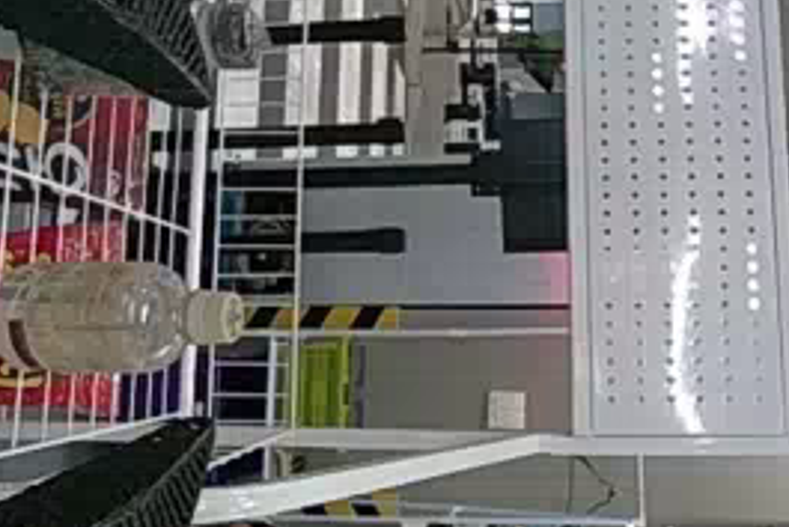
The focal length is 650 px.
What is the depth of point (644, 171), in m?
0.567
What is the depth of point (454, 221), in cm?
229.7
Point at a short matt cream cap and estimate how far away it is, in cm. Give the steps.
Position in the image: (215, 317)
Opposite edges: (186, 317), (242, 317)
Apparent span = 242 - 186 = 56 px
Actual span ≈ 3.1 cm
Depth = focal length * actual span / apparent span = 650 * 3.1 / 56 = 36.0 cm
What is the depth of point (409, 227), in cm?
231.3
